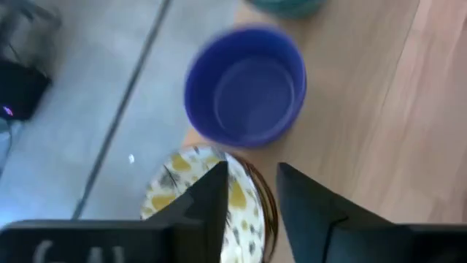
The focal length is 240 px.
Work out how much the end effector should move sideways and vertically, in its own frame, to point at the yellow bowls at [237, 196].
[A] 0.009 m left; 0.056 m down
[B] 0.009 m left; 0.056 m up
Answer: A
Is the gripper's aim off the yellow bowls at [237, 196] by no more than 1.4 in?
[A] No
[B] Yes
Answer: A
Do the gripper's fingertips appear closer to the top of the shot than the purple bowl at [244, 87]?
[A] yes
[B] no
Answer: B
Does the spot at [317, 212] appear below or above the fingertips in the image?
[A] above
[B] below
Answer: B
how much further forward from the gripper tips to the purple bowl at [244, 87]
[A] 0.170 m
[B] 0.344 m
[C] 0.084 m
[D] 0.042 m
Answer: A
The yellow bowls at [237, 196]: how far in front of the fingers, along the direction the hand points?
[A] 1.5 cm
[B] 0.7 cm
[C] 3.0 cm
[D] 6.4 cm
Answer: D
